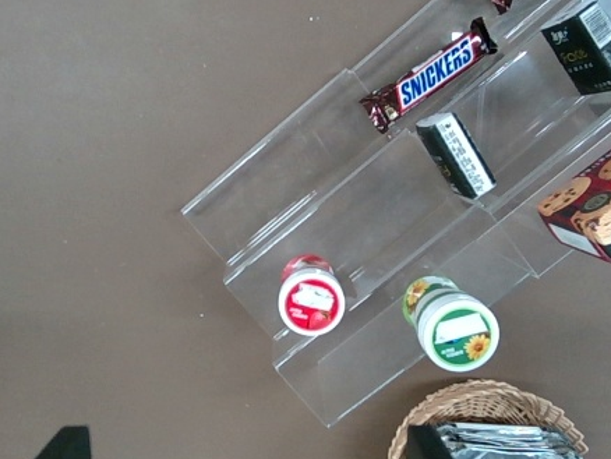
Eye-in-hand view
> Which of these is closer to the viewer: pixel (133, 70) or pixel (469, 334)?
pixel (469, 334)
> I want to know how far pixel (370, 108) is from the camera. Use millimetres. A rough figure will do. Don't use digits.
five hundred thirty-three millimetres
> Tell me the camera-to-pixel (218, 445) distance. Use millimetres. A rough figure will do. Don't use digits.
six hundred forty-three millimetres
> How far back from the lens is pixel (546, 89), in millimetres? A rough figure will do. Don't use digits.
five hundred eighty-five millimetres
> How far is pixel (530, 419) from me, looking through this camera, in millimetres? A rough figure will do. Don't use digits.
six hundred twelve millimetres
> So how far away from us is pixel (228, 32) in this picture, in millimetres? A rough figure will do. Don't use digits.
five hundred sixty-four millimetres
